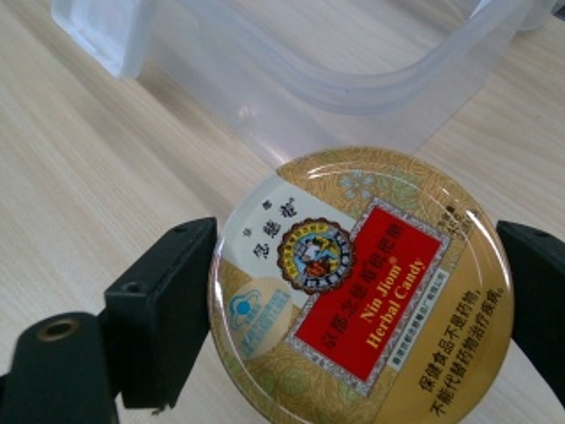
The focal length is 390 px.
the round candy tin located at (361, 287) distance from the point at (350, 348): 0.5 inches.
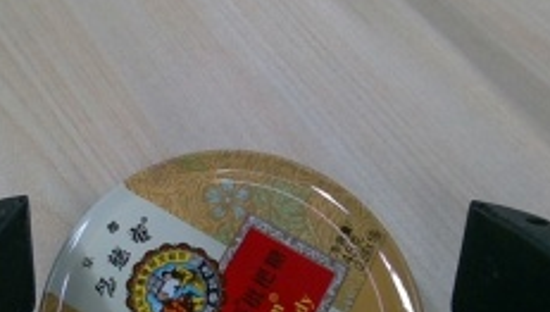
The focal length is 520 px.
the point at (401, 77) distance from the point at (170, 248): 3.2 inches.
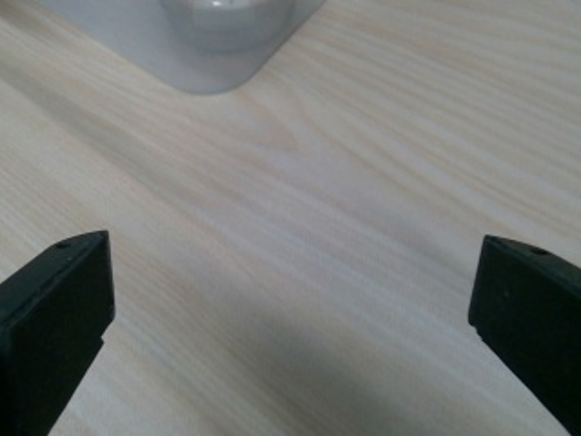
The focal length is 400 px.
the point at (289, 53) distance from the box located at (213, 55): 1.5 inches.
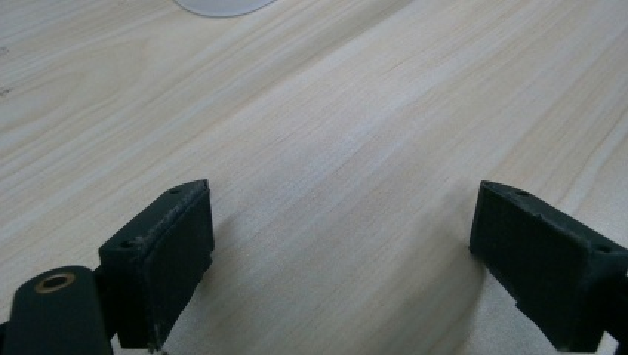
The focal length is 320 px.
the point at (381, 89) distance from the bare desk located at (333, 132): 1.2 inches.
